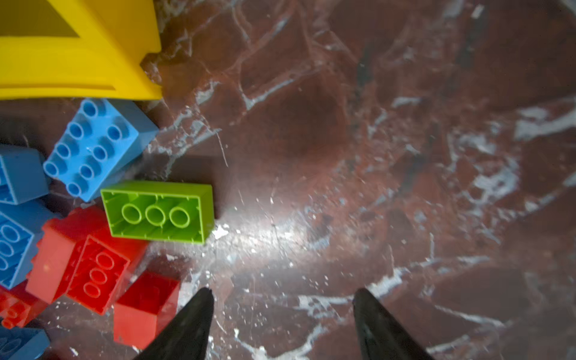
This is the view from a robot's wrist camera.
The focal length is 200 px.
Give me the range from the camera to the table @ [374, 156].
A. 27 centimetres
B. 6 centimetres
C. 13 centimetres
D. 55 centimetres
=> C.
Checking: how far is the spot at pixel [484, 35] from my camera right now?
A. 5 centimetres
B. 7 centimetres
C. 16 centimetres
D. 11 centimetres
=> D.
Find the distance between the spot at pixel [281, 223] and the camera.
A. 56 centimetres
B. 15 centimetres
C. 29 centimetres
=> B.
